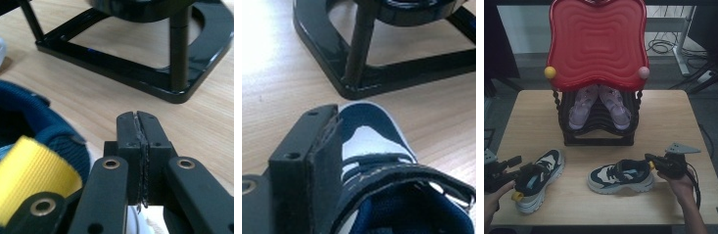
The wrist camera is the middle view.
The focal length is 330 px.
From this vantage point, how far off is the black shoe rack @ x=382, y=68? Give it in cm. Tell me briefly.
The depth is 34.3 cm.
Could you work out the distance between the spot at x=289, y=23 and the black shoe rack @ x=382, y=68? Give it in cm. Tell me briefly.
That's roughly 12.5 cm.
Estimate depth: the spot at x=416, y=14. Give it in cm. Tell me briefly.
Maybe 25.8 cm.
